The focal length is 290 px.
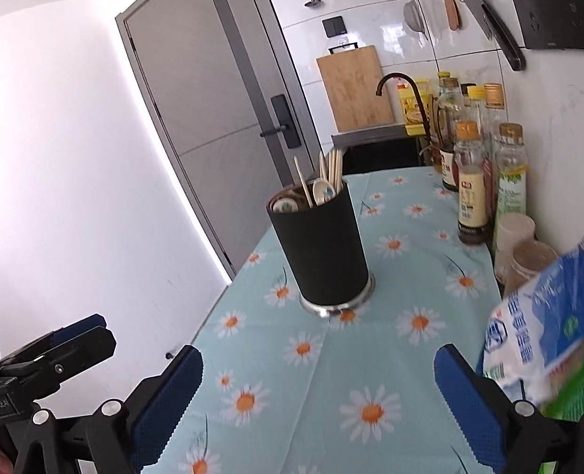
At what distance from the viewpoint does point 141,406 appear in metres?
0.07

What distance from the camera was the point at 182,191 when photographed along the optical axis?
1768 millimetres

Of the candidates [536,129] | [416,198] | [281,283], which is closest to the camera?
[536,129]

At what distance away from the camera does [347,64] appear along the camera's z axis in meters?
1.05

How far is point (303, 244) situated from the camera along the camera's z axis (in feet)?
1.16

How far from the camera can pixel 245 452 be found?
0.25 metres

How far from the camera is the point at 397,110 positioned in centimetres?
109.9

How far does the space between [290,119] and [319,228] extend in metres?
1.12

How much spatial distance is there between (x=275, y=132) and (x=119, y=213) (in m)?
0.95

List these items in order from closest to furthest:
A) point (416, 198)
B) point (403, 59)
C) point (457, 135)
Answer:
1. point (457, 135)
2. point (416, 198)
3. point (403, 59)

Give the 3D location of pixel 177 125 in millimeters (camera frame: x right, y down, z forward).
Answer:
(-676, -662, 1511)

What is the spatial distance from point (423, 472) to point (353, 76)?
1.28 metres

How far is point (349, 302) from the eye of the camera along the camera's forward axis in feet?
1.29

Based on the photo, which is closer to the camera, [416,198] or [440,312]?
[440,312]

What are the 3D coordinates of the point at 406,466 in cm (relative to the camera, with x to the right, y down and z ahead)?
(10.1, 20.7, 18.5)

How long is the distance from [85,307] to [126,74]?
1.35 m

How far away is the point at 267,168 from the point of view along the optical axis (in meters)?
1.52

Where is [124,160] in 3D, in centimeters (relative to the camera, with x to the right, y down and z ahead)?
(-95.9, -45.7, 141.9)

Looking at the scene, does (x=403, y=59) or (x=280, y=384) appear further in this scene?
(x=403, y=59)

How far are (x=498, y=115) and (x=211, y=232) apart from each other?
179.7cm

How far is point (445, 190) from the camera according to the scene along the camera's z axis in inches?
23.45

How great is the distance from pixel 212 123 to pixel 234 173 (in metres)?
0.32

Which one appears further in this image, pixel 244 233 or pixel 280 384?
pixel 244 233
